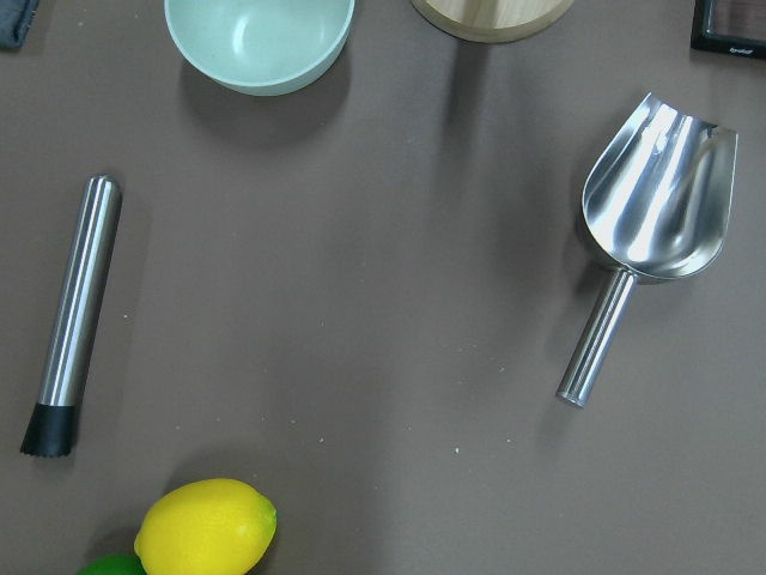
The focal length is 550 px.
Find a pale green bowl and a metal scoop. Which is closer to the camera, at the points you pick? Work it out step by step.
Pale green bowl: at (259, 47), depth ≈ 43.3 cm
Metal scoop: at (658, 186), depth ≈ 38.8 cm
Depths: 38.8 < 43.3
Closer to the camera: metal scoop
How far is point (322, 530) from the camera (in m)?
0.39
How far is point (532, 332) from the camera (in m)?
0.40
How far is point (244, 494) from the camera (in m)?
0.36
